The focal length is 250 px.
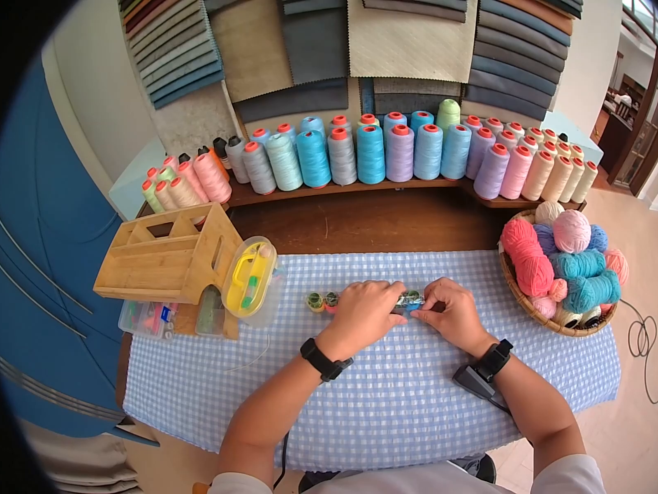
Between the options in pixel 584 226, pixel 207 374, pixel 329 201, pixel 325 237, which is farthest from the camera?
pixel 329 201

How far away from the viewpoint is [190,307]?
1.536ft

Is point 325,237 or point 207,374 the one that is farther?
point 325,237

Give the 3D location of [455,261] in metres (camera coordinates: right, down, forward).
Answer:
(0.240, 0.026, 0.439)

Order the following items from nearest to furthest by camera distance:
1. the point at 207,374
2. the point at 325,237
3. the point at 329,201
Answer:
the point at 207,374 → the point at 325,237 → the point at 329,201

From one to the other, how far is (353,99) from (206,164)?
0.317 meters

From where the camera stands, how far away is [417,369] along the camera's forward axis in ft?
1.141

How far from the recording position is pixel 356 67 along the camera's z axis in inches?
14.13

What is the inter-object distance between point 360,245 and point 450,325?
24.2 cm

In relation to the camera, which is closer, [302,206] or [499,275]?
[499,275]

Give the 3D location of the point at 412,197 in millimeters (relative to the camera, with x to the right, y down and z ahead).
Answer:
(194, -118, 562)

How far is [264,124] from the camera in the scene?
0.501 m

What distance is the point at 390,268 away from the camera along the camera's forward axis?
461mm

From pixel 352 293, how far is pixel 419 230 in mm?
240

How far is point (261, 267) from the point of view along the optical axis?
422 mm

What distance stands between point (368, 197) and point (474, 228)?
258mm

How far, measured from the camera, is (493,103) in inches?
14.78

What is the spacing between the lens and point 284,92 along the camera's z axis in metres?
0.439

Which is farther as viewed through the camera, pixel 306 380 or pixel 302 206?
pixel 302 206

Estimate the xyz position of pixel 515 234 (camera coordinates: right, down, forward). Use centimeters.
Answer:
(30.1, -2.4, 32.9)

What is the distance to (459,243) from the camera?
471 mm

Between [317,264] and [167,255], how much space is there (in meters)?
0.288

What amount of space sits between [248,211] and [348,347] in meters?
0.454
